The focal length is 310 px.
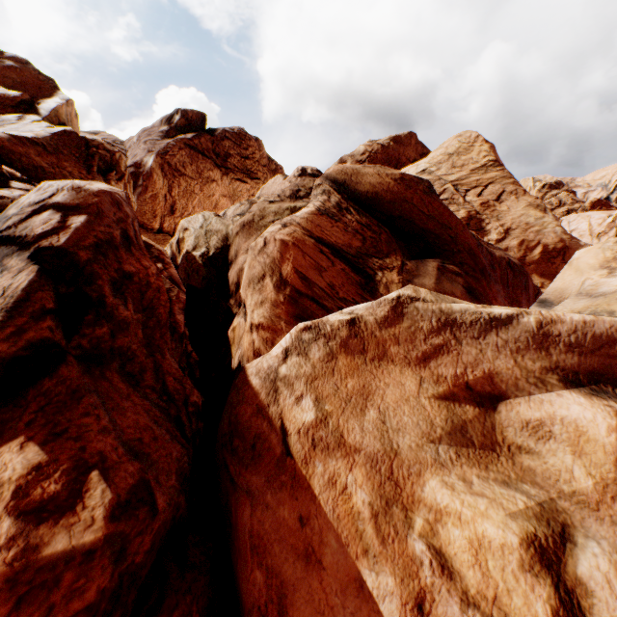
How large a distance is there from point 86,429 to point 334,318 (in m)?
3.80

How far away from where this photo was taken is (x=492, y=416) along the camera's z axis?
4.29 m

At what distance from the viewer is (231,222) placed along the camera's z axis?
13.6 m

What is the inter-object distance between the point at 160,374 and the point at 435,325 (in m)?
5.07

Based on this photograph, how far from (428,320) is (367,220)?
21.9 feet

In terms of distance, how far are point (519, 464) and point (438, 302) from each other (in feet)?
7.84

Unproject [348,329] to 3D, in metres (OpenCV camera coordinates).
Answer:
(0.69, 0.36, 5.33)

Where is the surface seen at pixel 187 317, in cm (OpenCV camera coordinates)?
(-490, 37, 1248)

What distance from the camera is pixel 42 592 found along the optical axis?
2.48 m

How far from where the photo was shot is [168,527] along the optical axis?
3.94 meters

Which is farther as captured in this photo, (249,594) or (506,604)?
(249,594)

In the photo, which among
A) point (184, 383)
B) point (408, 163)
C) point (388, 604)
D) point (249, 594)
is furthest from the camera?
point (408, 163)

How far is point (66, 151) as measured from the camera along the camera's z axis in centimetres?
1123

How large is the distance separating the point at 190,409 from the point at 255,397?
2.16m

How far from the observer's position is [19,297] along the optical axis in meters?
3.74

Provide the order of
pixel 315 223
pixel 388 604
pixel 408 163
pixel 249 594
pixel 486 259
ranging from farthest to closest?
pixel 408 163
pixel 486 259
pixel 315 223
pixel 249 594
pixel 388 604

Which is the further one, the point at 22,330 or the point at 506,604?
the point at 22,330

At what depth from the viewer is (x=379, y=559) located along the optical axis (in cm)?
379

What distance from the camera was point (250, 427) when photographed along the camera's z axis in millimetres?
4934

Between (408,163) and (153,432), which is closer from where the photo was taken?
(153,432)

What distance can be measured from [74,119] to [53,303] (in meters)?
18.4

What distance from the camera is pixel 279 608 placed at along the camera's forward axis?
3908mm

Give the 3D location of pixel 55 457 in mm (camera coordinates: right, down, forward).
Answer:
(-2531, 1490, 3086)
